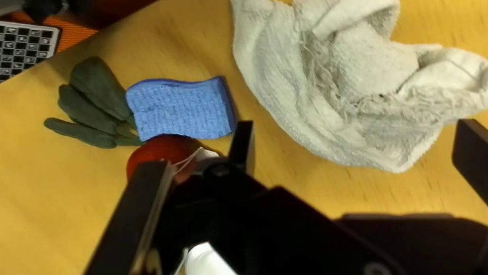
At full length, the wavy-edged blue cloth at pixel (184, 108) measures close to 113 millimetres.
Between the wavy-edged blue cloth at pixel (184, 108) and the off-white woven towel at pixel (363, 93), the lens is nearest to the off-white woven towel.
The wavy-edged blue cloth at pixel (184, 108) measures 59 millimetres across.
